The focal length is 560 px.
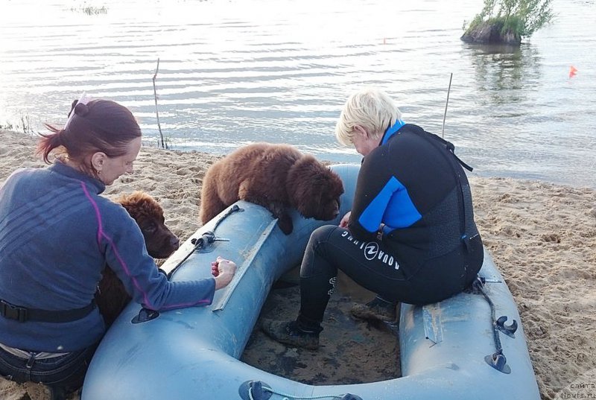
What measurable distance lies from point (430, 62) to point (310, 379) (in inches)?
614

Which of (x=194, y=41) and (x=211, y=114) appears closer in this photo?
(x=211, y=114)

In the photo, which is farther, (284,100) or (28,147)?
(284,100)

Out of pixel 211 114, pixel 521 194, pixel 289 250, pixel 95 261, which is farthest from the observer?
pixel 211 114

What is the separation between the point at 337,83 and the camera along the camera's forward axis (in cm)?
1445

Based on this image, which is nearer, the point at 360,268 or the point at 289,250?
the point at 360,268

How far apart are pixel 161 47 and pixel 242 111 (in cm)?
917

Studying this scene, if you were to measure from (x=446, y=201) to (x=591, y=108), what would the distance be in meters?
10.9

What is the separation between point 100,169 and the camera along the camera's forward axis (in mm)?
2498

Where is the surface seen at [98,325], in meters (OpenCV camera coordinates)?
(-1.01, 0.64, 2.82)

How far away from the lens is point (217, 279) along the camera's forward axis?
3045mm

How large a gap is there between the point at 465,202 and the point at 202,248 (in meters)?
1.66

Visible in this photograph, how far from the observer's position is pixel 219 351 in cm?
273

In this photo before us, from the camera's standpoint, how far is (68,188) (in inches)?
95.3

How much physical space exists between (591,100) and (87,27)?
68.5 ft

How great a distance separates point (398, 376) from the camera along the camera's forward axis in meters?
3.45

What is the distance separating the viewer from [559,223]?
595 centimetres

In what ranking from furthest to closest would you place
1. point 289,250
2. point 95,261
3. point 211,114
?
point 211,114 → point 289,250 → point 95,261

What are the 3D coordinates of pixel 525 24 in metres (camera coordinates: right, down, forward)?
(8.98, -6.94, 22.08)

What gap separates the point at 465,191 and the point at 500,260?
84.8 inches

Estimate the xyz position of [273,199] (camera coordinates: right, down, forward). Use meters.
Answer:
(-0.19, -0.01, 4.36)

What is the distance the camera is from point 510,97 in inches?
531

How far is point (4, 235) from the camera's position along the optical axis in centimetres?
243
